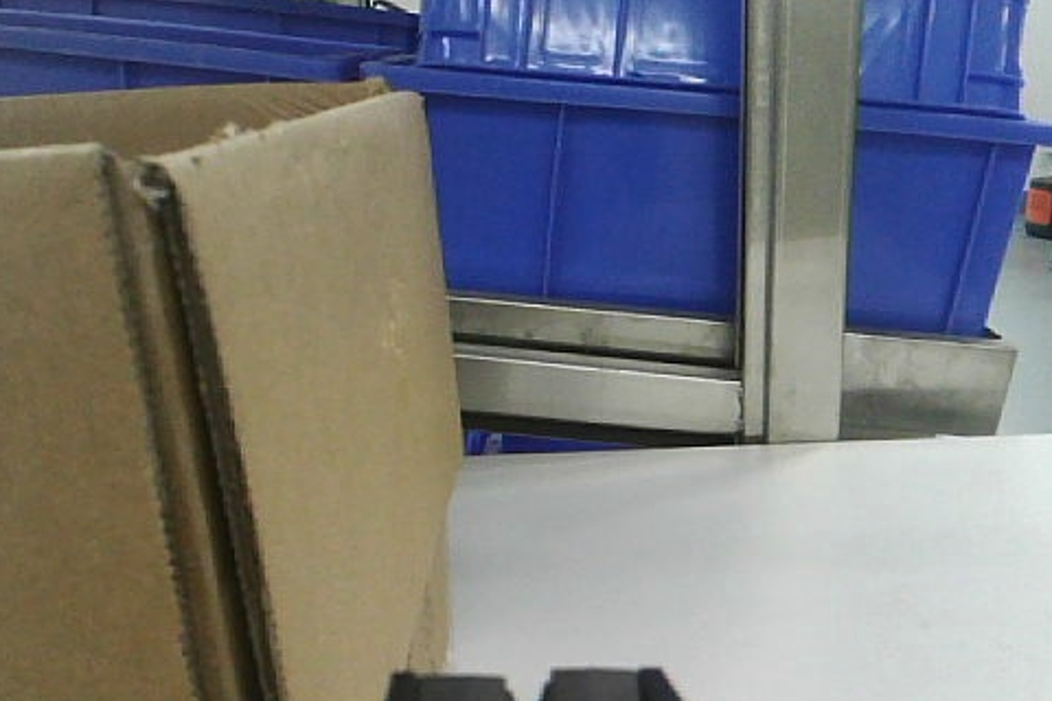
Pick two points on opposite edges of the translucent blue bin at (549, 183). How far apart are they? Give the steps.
Physical span ≈ 14.1 cm
Endpoints: (540, 296), (559, 82)
Span in the image = √((559 - 540)² + (296 - 82)²) = 215 px
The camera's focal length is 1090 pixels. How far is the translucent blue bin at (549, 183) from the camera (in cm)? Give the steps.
Depth = focal length × physical span / span in the image = 1090 × 14.1 / 215 = 71.5 cm
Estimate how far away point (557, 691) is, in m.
0.104
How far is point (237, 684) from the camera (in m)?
0.199
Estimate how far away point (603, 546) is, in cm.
59.3
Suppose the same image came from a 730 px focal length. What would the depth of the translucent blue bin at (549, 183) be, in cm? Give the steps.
Depth = focal length × physical span / span in the image = 730 × 14.1 / 215 = 47.9 cm
